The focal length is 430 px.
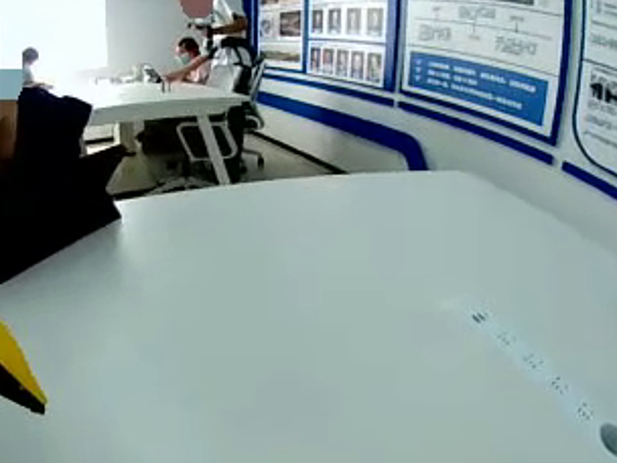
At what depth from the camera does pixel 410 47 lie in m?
2.621

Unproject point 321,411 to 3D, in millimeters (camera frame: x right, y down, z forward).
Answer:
(14, 136, 308)

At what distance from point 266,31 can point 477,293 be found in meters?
4.203

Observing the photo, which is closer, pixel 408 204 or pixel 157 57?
pixel 408 204

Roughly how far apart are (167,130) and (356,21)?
1.705 m

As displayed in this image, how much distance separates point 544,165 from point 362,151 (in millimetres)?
1548

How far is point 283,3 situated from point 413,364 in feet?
13.385

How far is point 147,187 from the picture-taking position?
2601mm

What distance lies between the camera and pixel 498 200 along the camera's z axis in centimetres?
93.2

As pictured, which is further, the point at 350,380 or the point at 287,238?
the point at 287,238

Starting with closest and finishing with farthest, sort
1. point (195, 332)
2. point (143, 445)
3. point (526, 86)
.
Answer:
point (143, 445)
point (195, 332)
point (526, 86)

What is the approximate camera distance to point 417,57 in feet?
8.546

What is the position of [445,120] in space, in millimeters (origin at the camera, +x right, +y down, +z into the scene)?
(868, -700, 2528)

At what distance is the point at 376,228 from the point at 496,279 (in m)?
0.197

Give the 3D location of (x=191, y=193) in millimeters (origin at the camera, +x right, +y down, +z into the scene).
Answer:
(-196, -67, 713)

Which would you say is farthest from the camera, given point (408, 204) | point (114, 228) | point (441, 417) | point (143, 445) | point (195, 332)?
point (408, 204)

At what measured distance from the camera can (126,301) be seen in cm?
40.9

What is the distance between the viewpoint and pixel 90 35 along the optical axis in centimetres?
355.2

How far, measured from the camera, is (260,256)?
0.529 metres

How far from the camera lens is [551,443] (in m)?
0.298

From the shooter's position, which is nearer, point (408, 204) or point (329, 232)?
point (329, 232)

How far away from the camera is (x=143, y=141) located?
2.431m

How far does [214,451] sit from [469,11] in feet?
8.531
